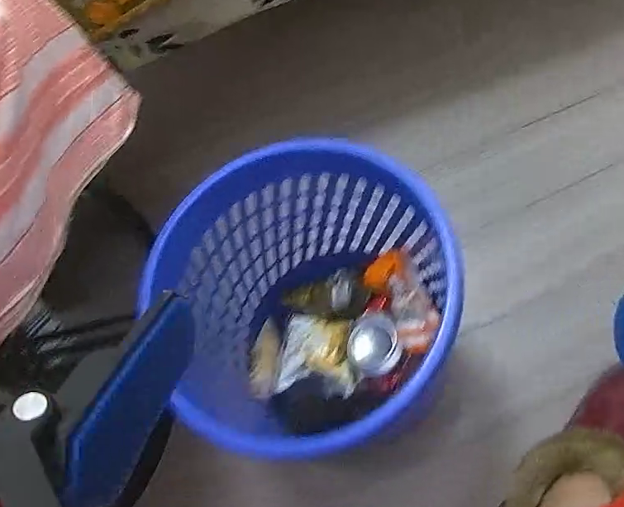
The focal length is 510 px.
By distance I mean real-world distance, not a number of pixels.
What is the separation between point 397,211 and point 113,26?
433 millimetres

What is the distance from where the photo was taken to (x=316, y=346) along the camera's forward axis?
514 mm

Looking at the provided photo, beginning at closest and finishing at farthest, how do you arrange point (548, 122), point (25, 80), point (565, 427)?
1. point (25, 80)
2. point (565, 427)
3. point (548, 122)

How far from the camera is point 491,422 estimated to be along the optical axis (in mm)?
523

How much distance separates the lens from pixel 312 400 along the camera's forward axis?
0.494m

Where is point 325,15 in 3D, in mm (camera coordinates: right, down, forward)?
(15, -438, 872)

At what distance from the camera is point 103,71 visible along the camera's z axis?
0.559 meters

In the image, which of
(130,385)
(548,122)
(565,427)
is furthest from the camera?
(548,122)

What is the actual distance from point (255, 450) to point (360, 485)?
0.275 m

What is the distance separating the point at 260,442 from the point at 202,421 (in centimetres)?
4.7

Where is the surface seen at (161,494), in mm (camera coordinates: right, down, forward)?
(-209, 324, 607)

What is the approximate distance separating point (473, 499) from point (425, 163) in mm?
442

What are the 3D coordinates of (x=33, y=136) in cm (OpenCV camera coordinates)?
(-25.7, -9.2, 40.5)

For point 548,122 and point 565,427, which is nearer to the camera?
point 565,427

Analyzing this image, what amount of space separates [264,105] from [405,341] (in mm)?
497

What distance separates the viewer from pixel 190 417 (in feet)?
1.128

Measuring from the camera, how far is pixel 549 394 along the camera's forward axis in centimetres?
51.3

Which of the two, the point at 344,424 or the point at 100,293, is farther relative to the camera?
the point at 100,293

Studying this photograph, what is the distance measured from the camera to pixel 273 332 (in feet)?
1.847

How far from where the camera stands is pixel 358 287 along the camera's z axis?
0.540 meters

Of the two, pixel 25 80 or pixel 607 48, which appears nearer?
pixel 25 80

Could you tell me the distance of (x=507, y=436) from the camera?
51.2 centimetres

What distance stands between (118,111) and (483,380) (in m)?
0.533
